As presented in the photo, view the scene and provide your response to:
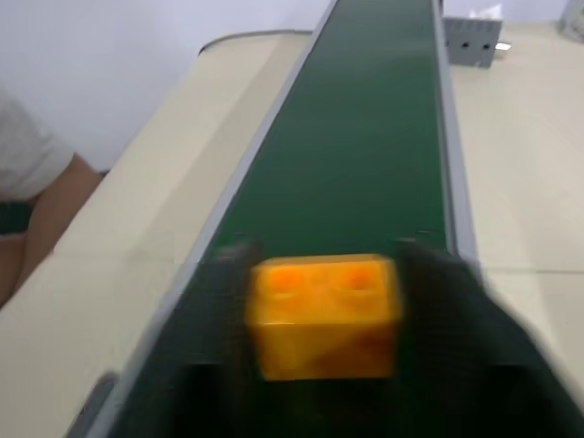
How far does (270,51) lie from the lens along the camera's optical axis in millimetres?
453

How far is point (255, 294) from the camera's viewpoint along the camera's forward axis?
90 mm

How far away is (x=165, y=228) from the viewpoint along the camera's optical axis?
0.244 meters

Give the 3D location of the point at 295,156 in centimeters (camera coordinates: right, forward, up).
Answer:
(0.1, 15.4, 2.6)

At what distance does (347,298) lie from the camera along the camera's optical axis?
8.7cm

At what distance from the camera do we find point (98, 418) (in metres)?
0.065

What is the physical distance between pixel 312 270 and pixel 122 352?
5.35 inches

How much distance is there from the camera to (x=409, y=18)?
277 mm

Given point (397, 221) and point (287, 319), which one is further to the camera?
point (397, 221)

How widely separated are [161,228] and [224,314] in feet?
0.619

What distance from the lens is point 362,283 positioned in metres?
0.090

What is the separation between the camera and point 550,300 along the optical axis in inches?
7.04

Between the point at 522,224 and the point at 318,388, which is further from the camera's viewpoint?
the point at 522,224

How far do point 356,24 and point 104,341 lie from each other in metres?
0.267

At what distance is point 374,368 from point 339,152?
0.295 feet

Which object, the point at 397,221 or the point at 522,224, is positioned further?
the point at 522,224

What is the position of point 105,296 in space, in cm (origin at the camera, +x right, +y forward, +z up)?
(-10.4, 20.7, -4.3)

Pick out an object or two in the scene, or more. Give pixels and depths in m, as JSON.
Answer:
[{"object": "block", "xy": [321, 316], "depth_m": 0.085}]
